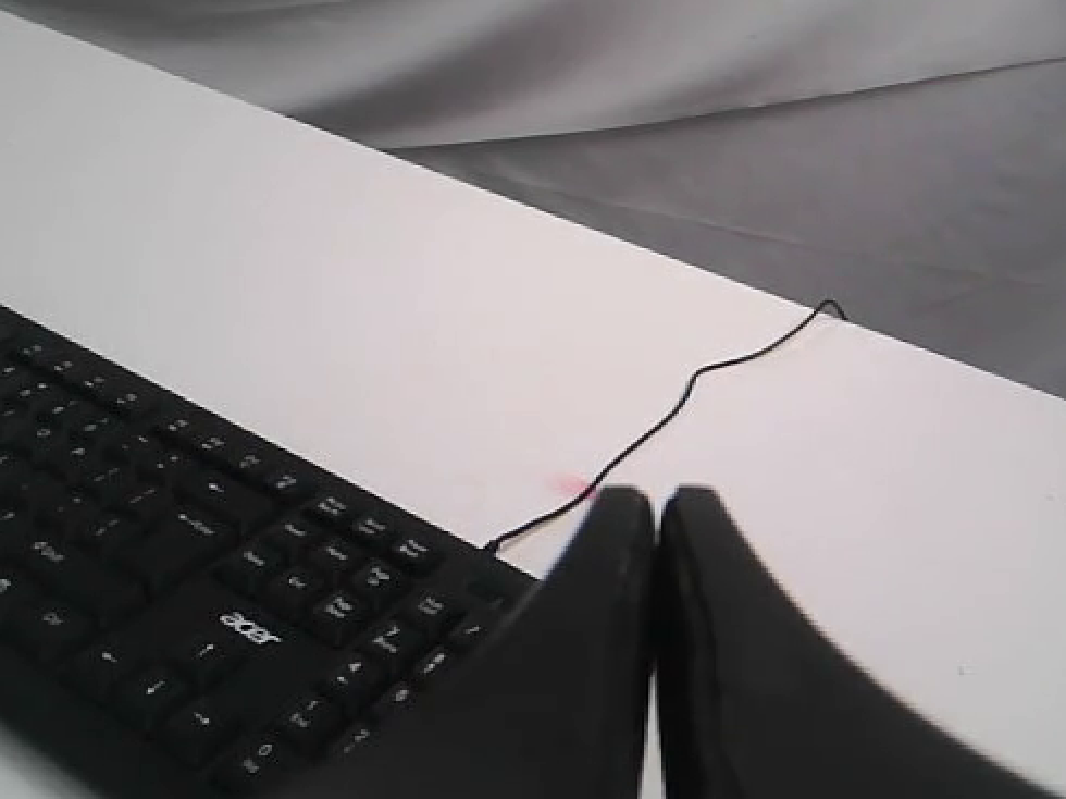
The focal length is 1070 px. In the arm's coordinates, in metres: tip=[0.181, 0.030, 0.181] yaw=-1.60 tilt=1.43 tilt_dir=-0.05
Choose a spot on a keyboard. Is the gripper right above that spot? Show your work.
Keyboard: at (144, 538)
Where the gripper would land: below the image
Gap right in the image: about -0.140 m
Gap up in the image: about 0.205 m
Image right, in the arm's axes = (cos(yaw), sin(yaw)) = (cos(-1.60), sin(-1.60)) = (-0.029, -1.000)
Image up, in the arm's axes = (-sin(yaw), cos(yaw)) = (1.000, -0.029)
Move = gap right * image right + gap up * image up = -0.140 * (-0.029, -1.000) + 0.205 * (1.000, -0.029) = (0.209, 0.134) m
New position = tip + move = (0.181, 0.030) + (0.209, 0.134) = (0.390, 0.164) m
Length of the move = sqrt(0.209^2 + 0.134^2) = 0.248 m
Lined up (within 0.02 m)? 0.248 >= 0.02, so no
